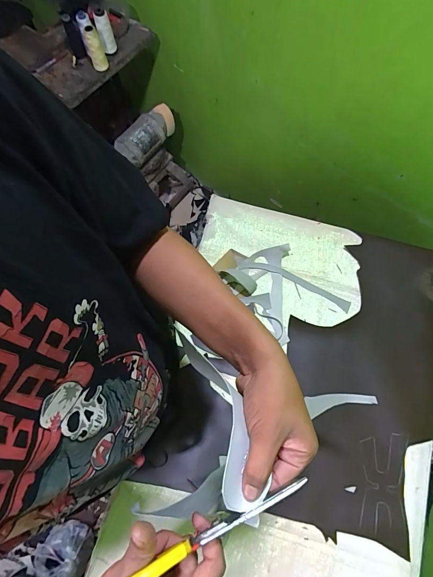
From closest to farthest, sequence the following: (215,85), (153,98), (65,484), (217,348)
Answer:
1. (65,484)
2. (217,348)
3. (215,85)
4. (153,98)

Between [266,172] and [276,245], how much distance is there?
0.590 m

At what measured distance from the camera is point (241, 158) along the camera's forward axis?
129.8cm

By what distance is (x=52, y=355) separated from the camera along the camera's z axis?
10.01 inches

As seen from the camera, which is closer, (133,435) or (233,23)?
(133,435)

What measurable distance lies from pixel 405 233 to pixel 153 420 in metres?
0.948

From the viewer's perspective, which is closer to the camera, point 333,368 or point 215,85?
point 333,368

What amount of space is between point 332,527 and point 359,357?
0.332m

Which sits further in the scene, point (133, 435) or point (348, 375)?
point (348, 375)

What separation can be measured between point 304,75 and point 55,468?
109.3 cm

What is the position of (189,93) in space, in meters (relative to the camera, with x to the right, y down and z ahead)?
(-0.101, -0.739, 1.227)

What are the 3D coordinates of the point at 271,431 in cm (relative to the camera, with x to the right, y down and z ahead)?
(4.8, 12.5, 28.4)

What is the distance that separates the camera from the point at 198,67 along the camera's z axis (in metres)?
1.113

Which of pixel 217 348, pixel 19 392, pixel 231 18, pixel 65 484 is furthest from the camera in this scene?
pixel 231 18

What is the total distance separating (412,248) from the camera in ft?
2.528

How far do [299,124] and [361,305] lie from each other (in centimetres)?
63.1

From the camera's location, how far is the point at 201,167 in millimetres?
1531

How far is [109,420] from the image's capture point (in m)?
0.333

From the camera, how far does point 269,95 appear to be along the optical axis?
1.020 metres

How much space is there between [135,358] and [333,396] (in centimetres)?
32.1

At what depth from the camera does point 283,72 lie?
952 mm

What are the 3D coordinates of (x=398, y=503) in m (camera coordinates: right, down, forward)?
(0.356, 0.421, 0.635)

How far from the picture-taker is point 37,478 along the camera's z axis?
0.858 ft
